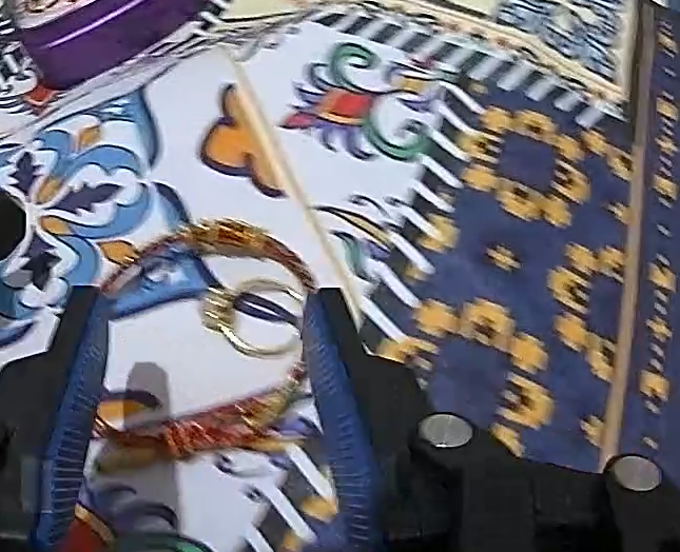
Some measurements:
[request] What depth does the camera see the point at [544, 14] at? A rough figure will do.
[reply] 21 centimeters.
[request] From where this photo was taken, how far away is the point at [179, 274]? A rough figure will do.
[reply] 16 centimeters.
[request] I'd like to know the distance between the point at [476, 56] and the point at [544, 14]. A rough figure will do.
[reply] 4 centimeters.
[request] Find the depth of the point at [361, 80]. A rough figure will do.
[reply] 20 centimeters.
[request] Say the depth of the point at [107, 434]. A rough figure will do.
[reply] 14 centimeters.
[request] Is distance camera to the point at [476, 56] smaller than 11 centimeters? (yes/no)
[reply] No.
